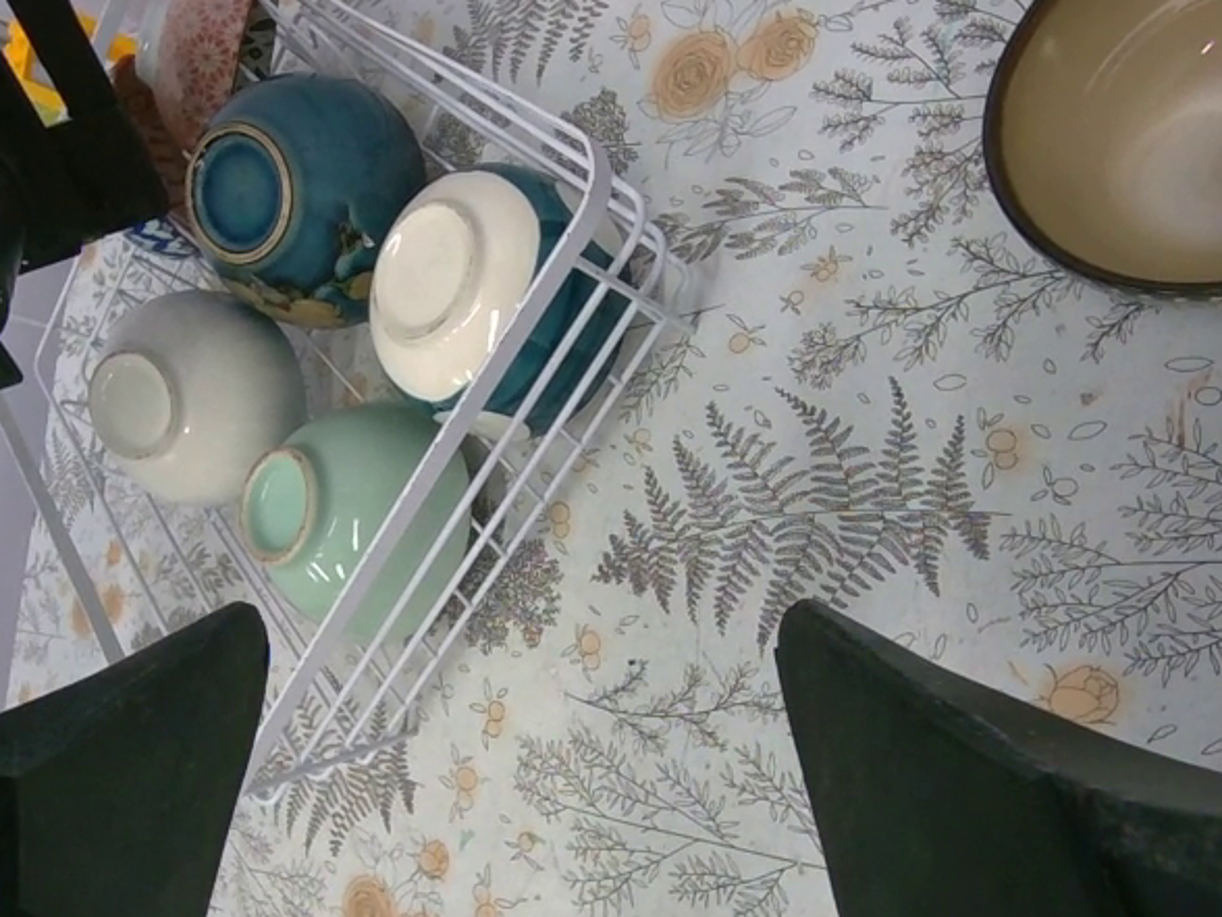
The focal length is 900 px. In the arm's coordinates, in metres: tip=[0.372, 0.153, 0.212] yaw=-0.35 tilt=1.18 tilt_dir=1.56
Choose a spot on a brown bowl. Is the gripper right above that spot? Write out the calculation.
Brown bowl: pixel (1218, 134)
Spot straight below the gripper: (909, 648)
Offset right in the image ≈ 0.103 m
Offset up in the image ≈ 0.145 m
Image right, in the arm's axes = (cos(yaw), sin(yaw)) = (cos(-0.35), sin(-0.35)) = (0.939, -0.343)
Image up, in the arm's axes = (-sin(yaw), cos(yaw)) = (0.343, 0.939)
Move = offset right × image right + offset up × image up = 0.103 × (0.939, -0.343) + 0.145 × (0.343, 0.939) = (0.146, 0.101) m
Goal = tip + move = (0.372, 0.153) + (0.146, 0.101) = (0.518, 0.254) m
Distance to move = √(0.146² + 0.101²) = 0.178 m
Lined up (within 0.02 m)? 0.178 ≥ 0.02, so no
